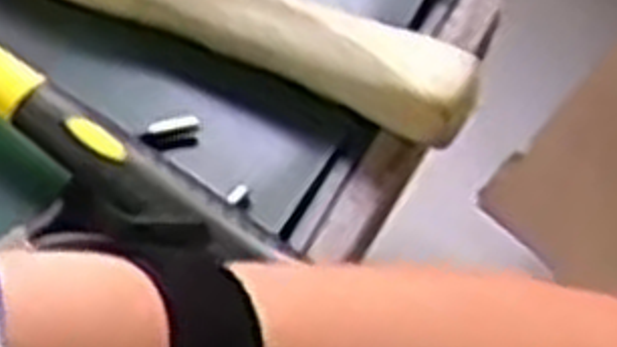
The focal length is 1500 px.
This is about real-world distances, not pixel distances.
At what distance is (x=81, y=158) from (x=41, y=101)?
0.093 ft

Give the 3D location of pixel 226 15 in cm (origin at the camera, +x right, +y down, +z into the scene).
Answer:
(-3.2, -6.3, 60.0)

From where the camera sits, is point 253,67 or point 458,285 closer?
point 458,285

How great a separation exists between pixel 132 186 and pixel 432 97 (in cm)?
11.9

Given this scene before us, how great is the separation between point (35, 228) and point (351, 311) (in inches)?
10.32

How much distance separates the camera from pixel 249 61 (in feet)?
2.00

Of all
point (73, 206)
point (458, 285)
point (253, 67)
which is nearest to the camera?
point (458, 285)

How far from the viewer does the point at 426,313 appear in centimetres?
32.5

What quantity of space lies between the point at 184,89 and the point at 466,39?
0.429 ft

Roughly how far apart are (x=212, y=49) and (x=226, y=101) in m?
0.02

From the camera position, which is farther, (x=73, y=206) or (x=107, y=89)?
(x=107, y=89)

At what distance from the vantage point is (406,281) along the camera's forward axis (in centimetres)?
32.6

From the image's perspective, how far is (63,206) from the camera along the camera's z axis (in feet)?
1.82

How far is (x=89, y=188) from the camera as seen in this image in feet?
1.80

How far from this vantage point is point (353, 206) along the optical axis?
0.58m

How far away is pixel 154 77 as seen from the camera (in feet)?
2.06

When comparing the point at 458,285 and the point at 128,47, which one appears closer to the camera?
the point at 458,285

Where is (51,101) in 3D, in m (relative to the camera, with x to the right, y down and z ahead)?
(-0.094, -0.026, 0.557)

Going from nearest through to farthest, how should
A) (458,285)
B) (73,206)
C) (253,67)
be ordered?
(458,285) < (73,206) < (253,67)

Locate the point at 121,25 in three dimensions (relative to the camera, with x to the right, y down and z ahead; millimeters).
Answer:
(-76, -61, 624)

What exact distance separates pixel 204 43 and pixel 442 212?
9.94 inches

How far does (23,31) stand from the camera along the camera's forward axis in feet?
2.10

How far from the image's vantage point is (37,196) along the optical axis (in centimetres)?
57.2
